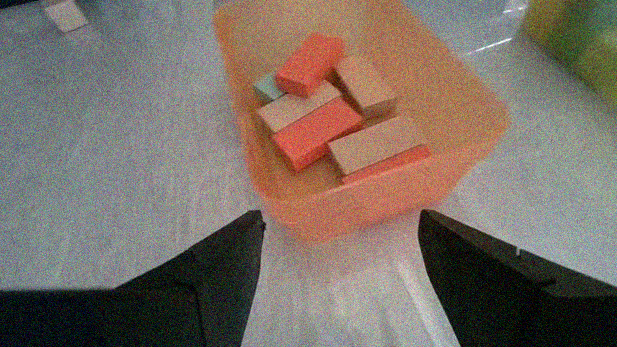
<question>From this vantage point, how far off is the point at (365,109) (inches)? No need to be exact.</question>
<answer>9 in</answer>
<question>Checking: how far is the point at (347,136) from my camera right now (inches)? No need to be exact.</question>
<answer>8 in</answer>
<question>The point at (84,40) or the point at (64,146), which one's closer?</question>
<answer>The point at (64,146)</answer>
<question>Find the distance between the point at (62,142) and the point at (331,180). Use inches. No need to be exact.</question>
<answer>9 in</answer>
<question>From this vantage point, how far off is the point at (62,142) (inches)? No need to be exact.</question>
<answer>11 in</answer>
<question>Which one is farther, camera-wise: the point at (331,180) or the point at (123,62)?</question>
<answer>The point at (123,62)</answer>
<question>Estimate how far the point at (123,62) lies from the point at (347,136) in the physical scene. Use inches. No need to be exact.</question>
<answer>10 in</answer>
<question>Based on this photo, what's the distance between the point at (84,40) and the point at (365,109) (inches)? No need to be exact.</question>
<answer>14 in</answer>
